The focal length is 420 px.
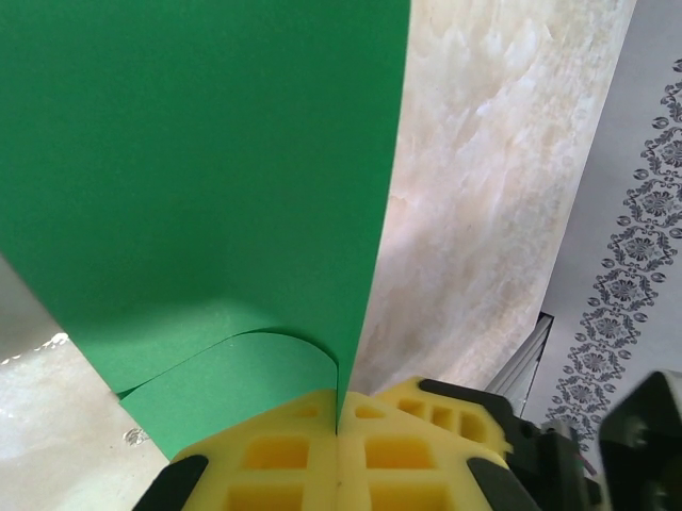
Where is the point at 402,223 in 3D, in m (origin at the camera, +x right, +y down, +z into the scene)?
(0.031, -0.016, 0.189)

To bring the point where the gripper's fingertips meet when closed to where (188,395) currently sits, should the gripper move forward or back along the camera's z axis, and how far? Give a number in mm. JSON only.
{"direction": "forward", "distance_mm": 28}

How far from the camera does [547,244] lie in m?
0.43

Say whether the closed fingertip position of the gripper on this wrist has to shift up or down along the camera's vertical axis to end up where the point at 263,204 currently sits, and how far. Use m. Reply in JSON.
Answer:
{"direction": "up", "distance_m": 0.050}

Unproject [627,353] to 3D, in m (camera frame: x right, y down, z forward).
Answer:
(0.408, 0.132, 0.578)

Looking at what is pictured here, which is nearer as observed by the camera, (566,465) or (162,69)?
(162,69)

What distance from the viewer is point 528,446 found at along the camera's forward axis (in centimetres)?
14.2

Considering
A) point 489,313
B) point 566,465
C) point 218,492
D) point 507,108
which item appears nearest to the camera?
point 218,492

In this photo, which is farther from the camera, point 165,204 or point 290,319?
point 290,319

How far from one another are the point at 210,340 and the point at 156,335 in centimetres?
1.7

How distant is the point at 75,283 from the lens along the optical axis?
91 millimetres

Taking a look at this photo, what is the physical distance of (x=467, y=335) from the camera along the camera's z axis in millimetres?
323

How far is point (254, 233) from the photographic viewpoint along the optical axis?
12.1 cm

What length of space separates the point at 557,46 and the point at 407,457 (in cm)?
29.1

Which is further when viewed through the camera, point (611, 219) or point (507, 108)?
point (611, 219)

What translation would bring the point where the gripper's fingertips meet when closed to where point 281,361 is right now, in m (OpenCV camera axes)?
(-0.019, 0.001, 0.051)

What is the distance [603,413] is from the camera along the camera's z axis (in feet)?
2.04

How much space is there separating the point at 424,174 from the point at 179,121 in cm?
12.2

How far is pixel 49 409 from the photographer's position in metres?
0.10

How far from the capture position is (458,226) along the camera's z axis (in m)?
0.24

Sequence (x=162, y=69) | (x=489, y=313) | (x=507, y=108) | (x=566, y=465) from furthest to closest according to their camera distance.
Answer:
1. (x=489, y=313)
2. (x=507, y=108)
3. (x=566, y=465)
4. (x=162, y=69)

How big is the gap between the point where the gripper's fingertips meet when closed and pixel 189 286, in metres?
0.05

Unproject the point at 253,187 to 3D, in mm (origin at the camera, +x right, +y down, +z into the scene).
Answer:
(-22, -20, 115)

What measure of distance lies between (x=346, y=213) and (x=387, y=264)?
0.05m

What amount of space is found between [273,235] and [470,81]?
0.428 feet

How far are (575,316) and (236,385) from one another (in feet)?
1.99

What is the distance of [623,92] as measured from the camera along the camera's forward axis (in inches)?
18.99
